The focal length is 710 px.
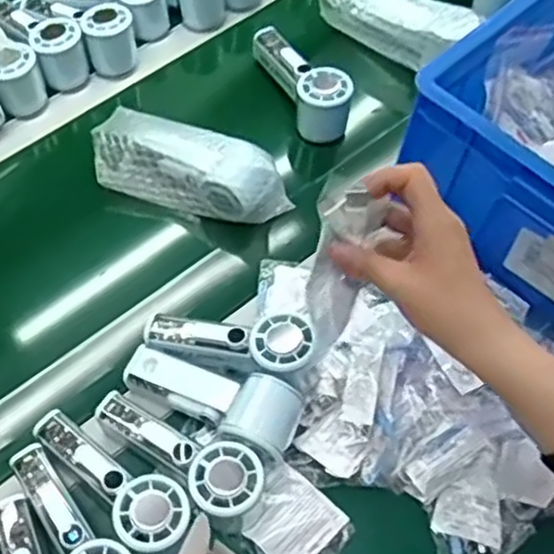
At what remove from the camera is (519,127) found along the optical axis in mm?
714

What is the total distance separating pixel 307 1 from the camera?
0.99 metres

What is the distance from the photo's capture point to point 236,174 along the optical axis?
68.0 cm

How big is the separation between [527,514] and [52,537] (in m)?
0.37

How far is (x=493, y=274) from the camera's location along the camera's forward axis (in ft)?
2.32

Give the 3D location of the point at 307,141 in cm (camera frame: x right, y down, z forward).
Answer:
(3.0, -14.7, 78.7)

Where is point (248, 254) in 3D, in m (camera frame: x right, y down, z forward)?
(-0.034, -0.024, 0.775)

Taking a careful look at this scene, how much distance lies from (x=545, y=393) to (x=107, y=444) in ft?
1.16

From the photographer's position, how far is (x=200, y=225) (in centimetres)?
75.3

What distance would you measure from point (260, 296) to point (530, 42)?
342 mm

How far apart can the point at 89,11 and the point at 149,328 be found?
394 millimetres

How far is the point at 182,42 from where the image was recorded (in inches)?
33.49

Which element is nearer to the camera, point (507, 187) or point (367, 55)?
point (507, 187)

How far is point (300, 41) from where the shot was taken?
1.03m

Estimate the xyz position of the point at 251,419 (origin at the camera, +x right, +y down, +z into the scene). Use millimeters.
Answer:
(-21, 113, 559)

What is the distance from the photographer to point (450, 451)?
59.2cm

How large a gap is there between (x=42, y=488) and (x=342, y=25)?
1.999 ft

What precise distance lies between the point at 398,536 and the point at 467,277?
269 millimetres

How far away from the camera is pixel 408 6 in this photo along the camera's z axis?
83.2cm
